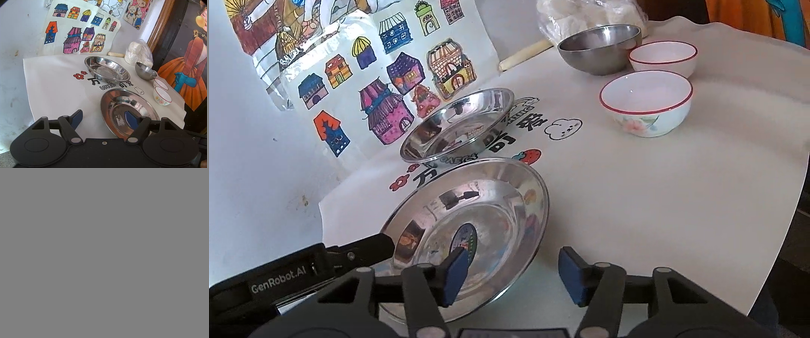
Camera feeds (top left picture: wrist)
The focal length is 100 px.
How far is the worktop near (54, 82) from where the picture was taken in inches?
approximately 8.2 in

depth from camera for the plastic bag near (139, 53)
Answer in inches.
approximately 20.3 in

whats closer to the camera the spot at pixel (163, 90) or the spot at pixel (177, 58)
the spot at pixel (163, 90)

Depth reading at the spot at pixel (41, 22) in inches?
approximately 7.4 in

